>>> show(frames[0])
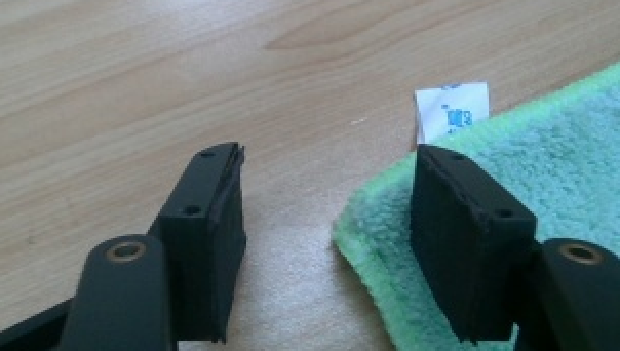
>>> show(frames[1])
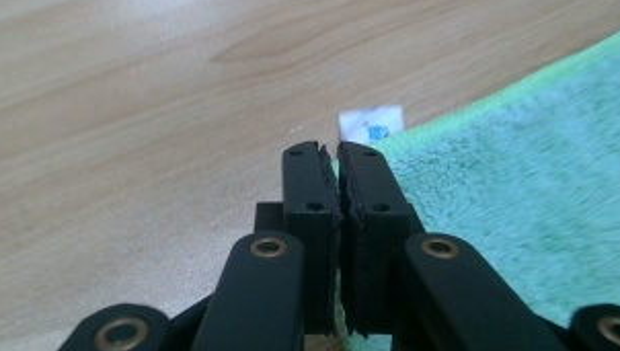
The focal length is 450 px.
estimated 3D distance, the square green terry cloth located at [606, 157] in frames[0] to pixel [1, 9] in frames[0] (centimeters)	18.4
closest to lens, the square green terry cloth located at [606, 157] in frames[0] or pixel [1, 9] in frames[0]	square green terry cloth located at [606, 157] in frames[0]
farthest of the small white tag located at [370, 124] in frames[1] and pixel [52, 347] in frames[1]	small white tag located at [370, 124] in frames[1]
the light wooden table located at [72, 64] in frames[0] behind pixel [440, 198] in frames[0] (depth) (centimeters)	4.7
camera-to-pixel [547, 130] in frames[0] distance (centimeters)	11.2
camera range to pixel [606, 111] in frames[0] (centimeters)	13.0
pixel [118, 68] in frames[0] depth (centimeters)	13.4
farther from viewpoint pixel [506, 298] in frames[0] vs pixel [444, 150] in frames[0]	pixel [444, 150] in frames[0]
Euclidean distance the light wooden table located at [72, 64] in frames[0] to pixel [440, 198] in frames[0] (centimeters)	11.4
